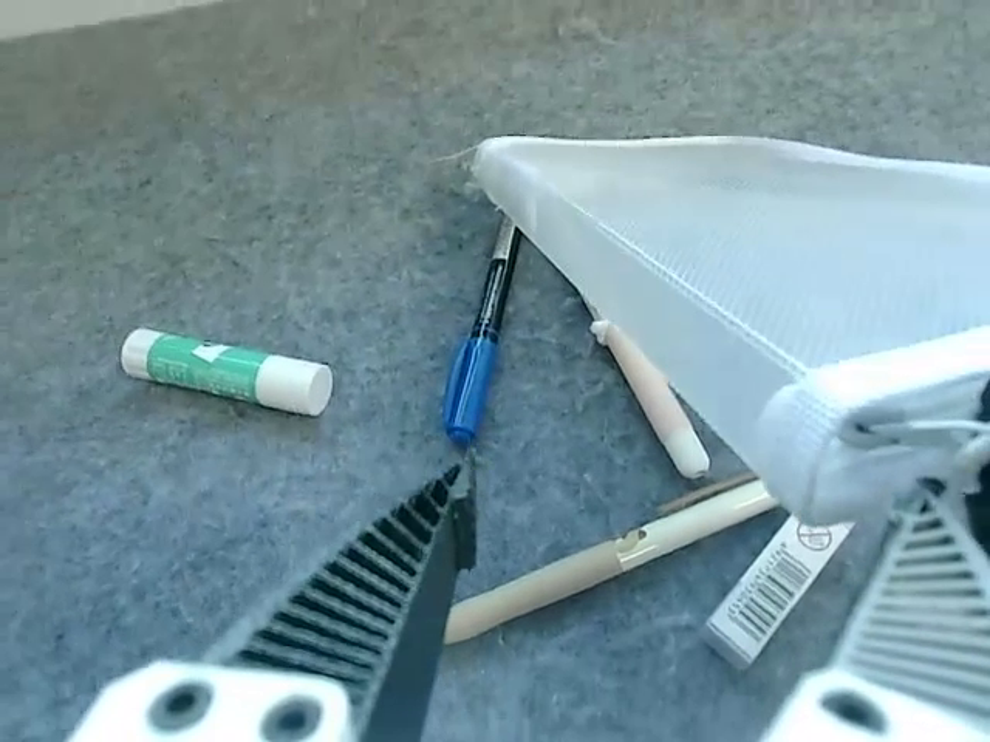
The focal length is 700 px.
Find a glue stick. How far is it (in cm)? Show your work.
Location: (228, 371)
Endpoints: (221, 396), (231, 346)
Size in pixels = √((231 − 221)² + (396 − 346)²) = 51 px
Real size ≈ 2.0 cm
Distance from the camera = focal length × real size / size in pixels = 700 × 2.0 / 51 = 27.5 cm
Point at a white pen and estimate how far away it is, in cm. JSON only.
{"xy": [650, 399], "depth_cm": 25.5}
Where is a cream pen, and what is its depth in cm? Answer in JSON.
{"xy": [619, 557], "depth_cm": 22.5}
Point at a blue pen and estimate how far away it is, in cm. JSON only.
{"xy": [472, 371], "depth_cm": 26.7}
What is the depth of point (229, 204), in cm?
35.0
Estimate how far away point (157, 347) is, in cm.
28.5
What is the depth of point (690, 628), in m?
0.216
